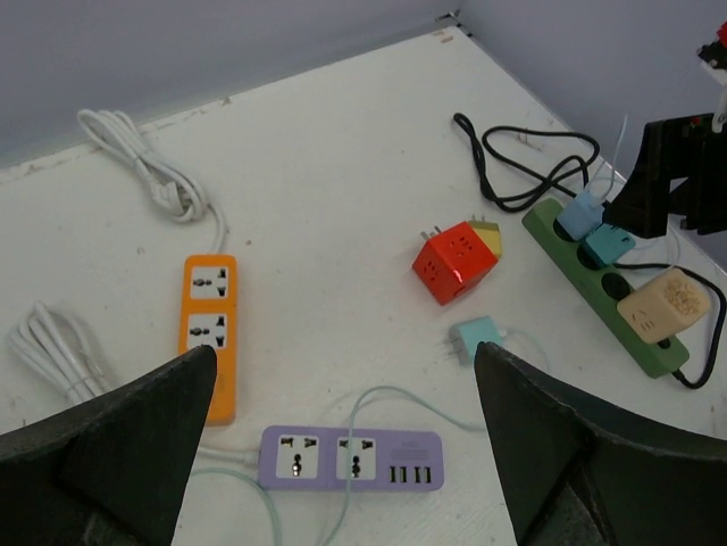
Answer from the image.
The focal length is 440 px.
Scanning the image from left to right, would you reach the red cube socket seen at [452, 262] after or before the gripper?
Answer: After.
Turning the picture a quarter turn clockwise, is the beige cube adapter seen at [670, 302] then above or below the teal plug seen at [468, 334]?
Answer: Below.
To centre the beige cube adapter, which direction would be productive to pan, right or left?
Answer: Right.
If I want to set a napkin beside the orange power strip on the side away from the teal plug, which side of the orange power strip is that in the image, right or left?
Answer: Left.
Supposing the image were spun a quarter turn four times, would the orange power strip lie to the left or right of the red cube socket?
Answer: Left.
